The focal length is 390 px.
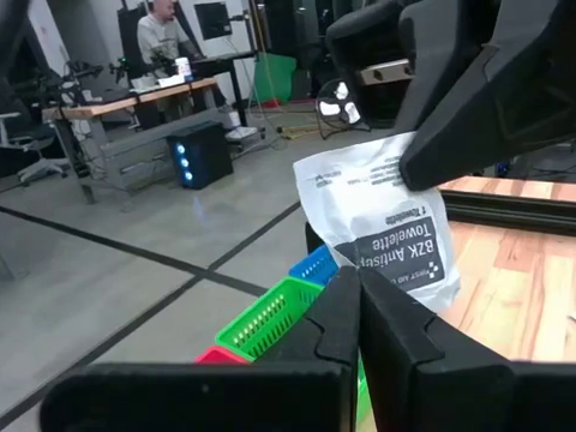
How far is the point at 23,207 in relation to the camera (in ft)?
13.312

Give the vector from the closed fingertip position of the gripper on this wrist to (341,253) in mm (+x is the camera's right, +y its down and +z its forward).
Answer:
(-4, -9, 9)

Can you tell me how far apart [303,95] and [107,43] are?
2.631 metres

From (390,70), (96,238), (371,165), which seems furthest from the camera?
(96,238)

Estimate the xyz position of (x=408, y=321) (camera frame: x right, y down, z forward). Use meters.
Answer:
(0.023, 0.020, 0.071)

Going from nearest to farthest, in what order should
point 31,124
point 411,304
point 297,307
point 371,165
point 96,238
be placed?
point 411,304 < point 371,165 < point 297,307 < point 96,238 < point 31,124

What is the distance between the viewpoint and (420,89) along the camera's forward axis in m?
0.126

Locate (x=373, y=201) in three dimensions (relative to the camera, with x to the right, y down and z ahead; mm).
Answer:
(26, -5, 116)

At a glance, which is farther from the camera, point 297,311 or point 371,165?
point 297,311

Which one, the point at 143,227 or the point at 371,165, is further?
the point at 143,227

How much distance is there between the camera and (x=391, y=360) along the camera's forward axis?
69 mm

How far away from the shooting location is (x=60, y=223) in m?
3.448

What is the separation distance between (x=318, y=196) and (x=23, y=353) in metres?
2.292

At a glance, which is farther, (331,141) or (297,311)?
(331,141)

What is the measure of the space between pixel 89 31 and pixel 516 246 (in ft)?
18.197

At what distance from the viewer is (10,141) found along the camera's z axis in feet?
16.038

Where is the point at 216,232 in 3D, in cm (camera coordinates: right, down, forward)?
(-48.8, 11.3, 275.7)

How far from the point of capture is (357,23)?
18.0 centimetres

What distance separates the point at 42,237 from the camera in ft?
10.596

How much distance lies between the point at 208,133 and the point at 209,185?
46.6 cm

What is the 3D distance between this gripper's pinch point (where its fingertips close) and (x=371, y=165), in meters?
0.036

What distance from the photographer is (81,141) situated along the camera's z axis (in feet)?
12.054

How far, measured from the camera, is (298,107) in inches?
229.83

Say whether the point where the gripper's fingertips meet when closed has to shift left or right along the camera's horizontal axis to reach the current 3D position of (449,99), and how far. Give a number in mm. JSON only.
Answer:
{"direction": "right", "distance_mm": 29}

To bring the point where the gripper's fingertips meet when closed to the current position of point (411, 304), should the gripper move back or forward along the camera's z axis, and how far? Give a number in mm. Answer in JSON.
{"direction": "back", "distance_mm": 30}

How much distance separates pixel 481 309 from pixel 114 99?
344.7 cm

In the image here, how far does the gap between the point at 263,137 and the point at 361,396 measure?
182.26 inches
